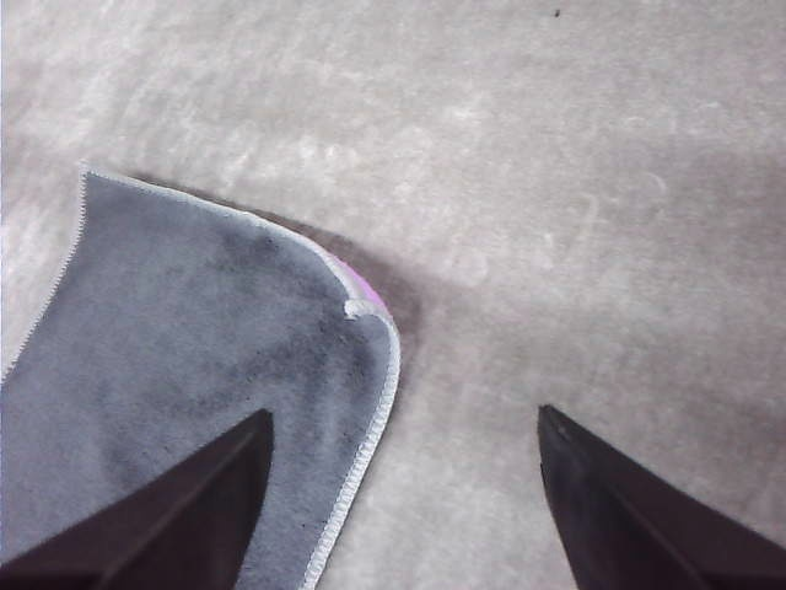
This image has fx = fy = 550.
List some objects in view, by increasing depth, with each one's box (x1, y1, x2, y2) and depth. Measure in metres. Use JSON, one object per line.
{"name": "pink object", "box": [334, 256, 389, 315], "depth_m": 0.215}
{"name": "gray cloth", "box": [2, 171, 398, 590], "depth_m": 0.293}

